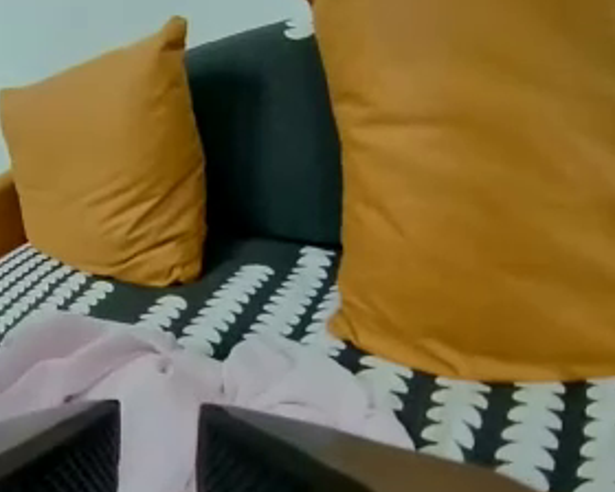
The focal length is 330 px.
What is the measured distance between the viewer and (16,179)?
1.498 feet

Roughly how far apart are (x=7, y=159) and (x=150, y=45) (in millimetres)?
954

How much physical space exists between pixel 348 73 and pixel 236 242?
1.022 ft

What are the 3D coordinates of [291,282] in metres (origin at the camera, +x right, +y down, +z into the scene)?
(-0.019, 0.045, 0.422)

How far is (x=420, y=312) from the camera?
0.941 feet

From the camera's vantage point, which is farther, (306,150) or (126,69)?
(306,150)

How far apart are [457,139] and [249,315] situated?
0.263m

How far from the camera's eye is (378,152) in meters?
0.259

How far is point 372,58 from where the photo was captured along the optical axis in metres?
0.237

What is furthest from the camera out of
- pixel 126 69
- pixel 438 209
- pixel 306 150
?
pixel 306 150

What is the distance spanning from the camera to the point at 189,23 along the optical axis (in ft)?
1.441

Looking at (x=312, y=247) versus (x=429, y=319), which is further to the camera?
(x=312, y=247)

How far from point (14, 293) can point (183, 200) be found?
0.369 m

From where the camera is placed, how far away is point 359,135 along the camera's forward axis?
0.873 ft

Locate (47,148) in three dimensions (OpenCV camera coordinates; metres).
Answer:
(-0.381, -0.155, 0.382)

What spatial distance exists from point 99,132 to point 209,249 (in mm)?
235

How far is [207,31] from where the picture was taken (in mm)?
442

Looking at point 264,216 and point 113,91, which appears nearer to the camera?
point 113,91

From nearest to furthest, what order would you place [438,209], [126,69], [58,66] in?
[438,209], [126,69], [58,66]

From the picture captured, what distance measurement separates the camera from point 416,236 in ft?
0.860

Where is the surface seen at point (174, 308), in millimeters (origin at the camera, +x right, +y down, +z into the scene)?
(-156, 79, 380)

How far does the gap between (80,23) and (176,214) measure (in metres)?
0.484

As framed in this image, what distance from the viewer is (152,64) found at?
0.301 meters
